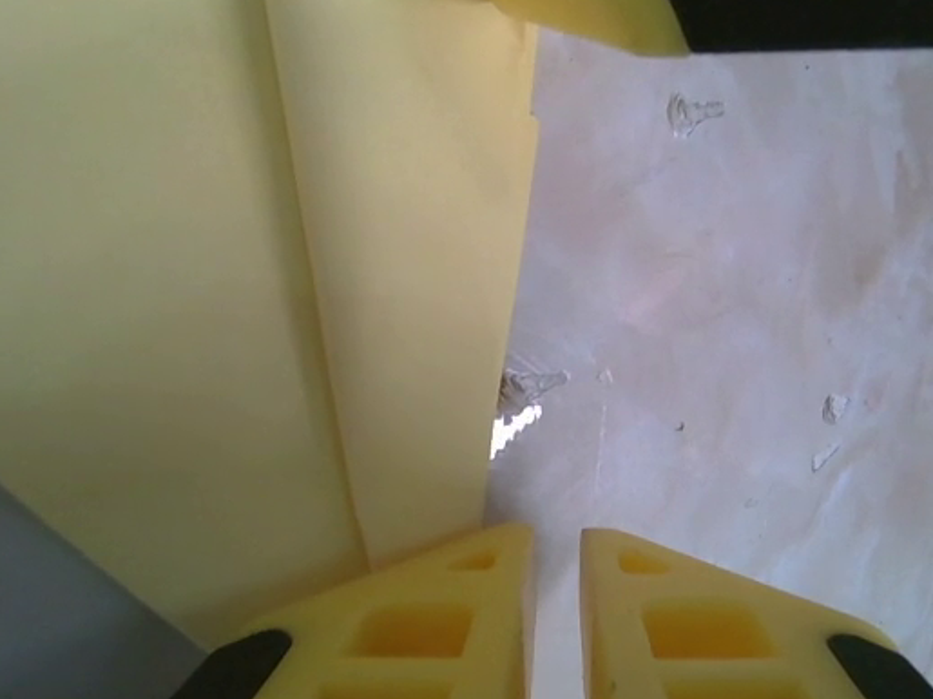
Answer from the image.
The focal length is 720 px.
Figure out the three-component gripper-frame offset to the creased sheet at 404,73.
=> Travel 1.8 centimeters to the left, 5.9 centimeters up and 1.6 centimeters forward.
